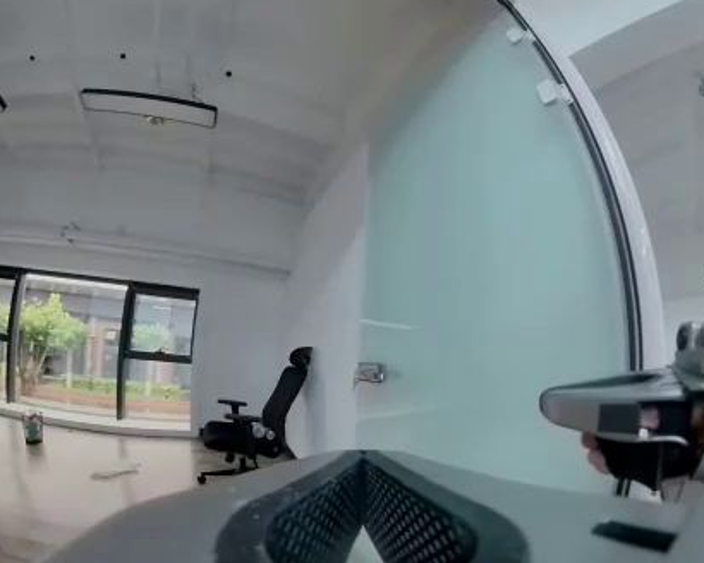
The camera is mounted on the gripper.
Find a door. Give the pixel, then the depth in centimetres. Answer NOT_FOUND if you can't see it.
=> (493, 309), 59 cm
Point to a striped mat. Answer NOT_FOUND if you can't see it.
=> NOT_FOUND
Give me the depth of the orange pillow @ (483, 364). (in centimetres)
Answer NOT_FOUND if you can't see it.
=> NOT_FOUND
